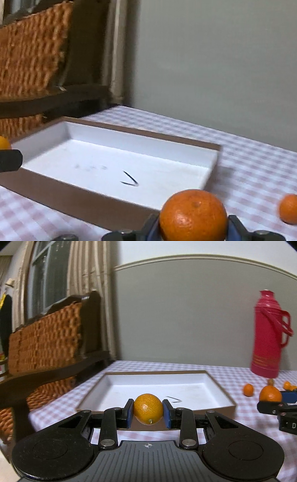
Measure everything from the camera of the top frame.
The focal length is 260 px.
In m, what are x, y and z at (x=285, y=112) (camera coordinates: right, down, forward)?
(0.318, -0.025, 0.556)

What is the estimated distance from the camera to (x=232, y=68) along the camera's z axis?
63.6 cm

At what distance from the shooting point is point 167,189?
1.193 feet

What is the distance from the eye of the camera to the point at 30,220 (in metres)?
0.283

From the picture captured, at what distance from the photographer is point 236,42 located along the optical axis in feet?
2.019

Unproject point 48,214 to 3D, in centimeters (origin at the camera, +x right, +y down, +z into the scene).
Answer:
(-12.9, 11.2, 30.0)

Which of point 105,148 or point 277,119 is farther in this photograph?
point 277,119

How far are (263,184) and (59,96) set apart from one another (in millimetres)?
561

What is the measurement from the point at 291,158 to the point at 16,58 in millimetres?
1052

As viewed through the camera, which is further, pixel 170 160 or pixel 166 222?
pixel 170 160

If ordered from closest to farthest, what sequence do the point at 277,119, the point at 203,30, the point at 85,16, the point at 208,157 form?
the point at 208,157 < the point at 277,119 < the point at 203,30 < the point at 85,16

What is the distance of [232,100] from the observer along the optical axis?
0.649m

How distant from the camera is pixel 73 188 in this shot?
0.913 feet

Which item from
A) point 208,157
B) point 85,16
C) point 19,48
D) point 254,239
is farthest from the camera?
point 19,48

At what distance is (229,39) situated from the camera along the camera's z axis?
62.7 centimetres

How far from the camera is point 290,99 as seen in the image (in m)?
0.544

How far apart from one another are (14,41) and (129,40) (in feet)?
2.023

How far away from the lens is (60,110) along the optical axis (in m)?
0.736

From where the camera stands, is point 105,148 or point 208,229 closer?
point 208,229

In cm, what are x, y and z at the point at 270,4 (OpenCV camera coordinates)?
(27.3, -28.9, 53.8)

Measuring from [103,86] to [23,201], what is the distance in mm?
548

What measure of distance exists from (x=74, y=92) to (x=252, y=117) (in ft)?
1.603

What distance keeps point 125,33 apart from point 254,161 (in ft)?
1.987
